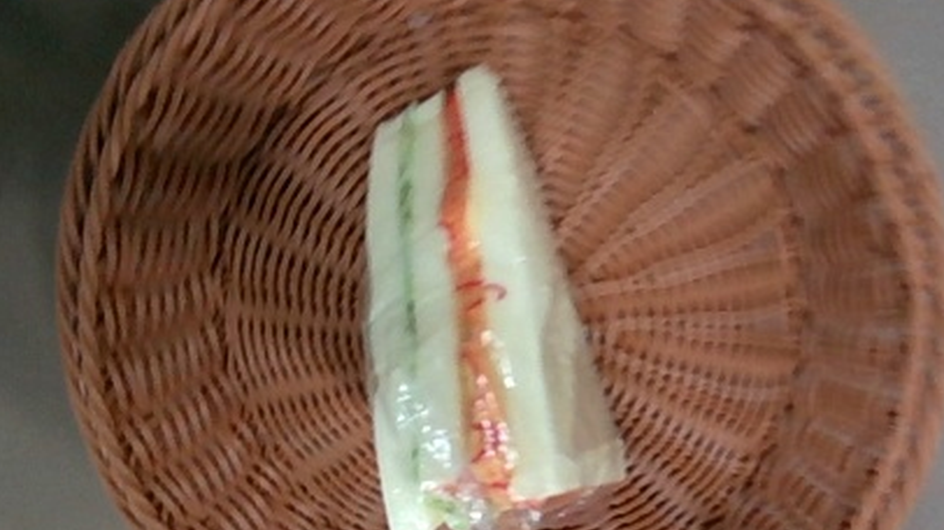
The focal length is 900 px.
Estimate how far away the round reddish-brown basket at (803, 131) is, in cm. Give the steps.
Actual size ≈ 28.8 cm
Edge pixels: (109, 487), (902, 108)
Apparent size = √((902 − 109)² + (487 − 108)²) = 879 px
Distance = focal length × actual size ÷ apparent size = 900 × 28.8 ÷ 879 = 29.5 cm
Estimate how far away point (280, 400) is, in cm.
34.9
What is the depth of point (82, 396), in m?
0.310
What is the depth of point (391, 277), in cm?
26.3
